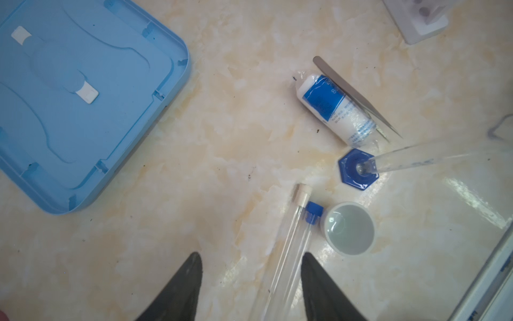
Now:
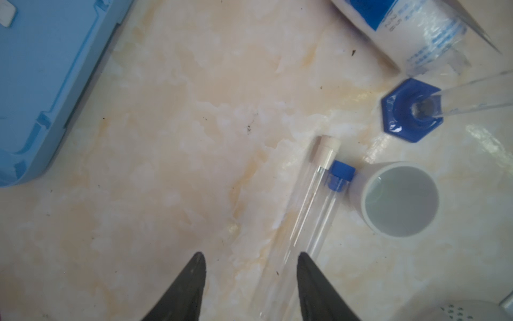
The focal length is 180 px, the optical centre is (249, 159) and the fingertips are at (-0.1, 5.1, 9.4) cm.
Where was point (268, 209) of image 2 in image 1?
[262, 238]
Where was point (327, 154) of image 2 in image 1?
[304, 197]
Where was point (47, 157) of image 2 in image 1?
[97, 192]
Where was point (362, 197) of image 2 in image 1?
[325, 226]
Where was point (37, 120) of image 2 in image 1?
[96, 165]
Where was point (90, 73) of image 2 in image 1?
[143, 134]
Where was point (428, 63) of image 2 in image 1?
[359, 142]
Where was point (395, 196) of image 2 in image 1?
[351, 228]
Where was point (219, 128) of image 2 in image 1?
[228, 176]
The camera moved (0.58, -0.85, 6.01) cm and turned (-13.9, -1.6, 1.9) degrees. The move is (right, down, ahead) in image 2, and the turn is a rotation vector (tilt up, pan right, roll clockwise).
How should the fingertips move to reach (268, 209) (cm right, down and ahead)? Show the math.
Same point in image 1: (262, 238)
Lens distortion: small, but non-square pixels can throw off triangulation
Depth by eye ≈ 15.1 cm
Right of the camera ≈ 1.6 cm
Down from the camera ≈ 3.9 cm
From the fingertips = (right, down, depth) - fingertips = (1.6, 3.9, 15.1) - (-0.1, 5.1, 9.4) = (1.7, -1.2, 5.7) cm
Between the fingers? no
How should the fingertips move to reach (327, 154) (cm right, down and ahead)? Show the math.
Same point in image 1: (304, 197)
Lens distortion: small
With the camera's turn undone = (304, 197) rotated by (13.9, 1.6, -1.9) degrees = (309, 151)
Shift in x = 309 - 327 = -18 px
Pixels from centre = 309 - 249 = 60 px
Depth = (focal length * move right - pixels from centre * move ahead) / shift = (180 * 0.58 - 60 * 6.01) / (-18) = (104.4 - 360.6) / (-18) = -256.2 / (-18) = 14.2 cm
Right of the camera = (x - centre x) * depth / focal length = (327 - 249) * 14.2 / 180 = 6.2 cm
Down from the camera = (y - centre y) * depth / focal length = (154 - 159) * 14.2 / 180 = -0.4 cm
From the fingertips = (right, down, depth) - fingertips = (6.2, -0.4, 14.2) - (-0.1, 5.1, 9.4) = (6.3, -5.5, 4.8) cm
Between the fingers? no
